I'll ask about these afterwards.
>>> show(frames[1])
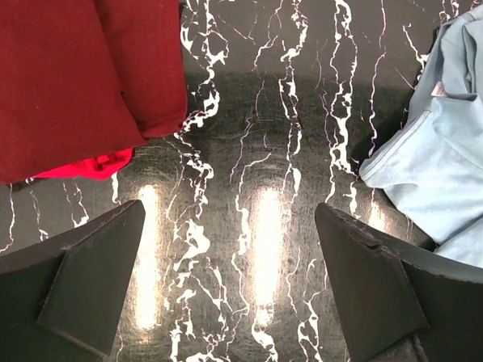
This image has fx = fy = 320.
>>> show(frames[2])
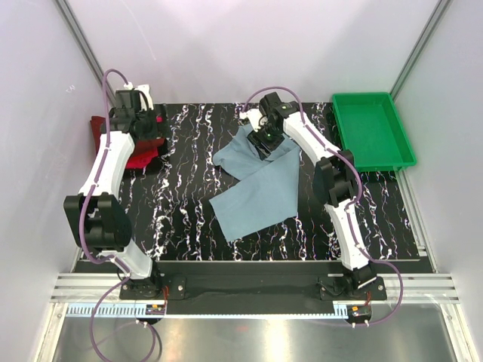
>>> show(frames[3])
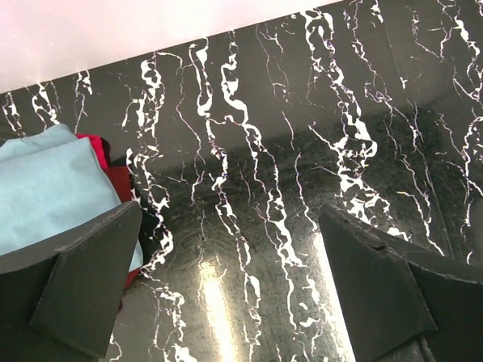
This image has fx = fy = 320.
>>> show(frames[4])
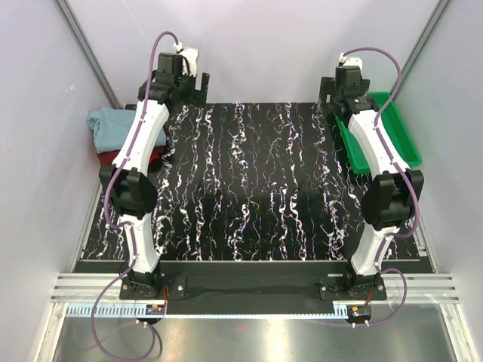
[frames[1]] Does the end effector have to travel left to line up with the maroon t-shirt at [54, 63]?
yep
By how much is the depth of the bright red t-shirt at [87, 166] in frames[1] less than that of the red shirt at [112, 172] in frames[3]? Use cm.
10.4 centimetres
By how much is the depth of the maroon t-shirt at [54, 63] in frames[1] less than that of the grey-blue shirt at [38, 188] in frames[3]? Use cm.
9.6 centimetres
